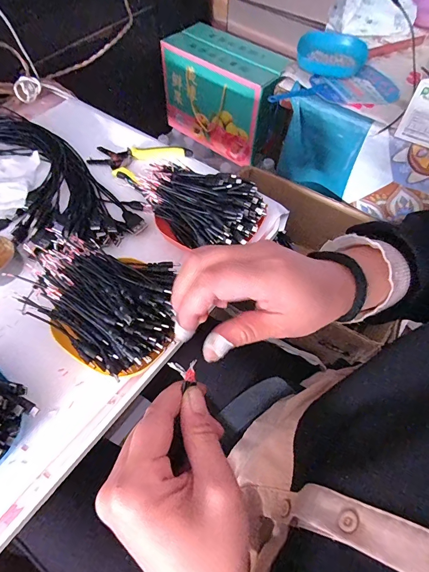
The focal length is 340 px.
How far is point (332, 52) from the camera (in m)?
0.691
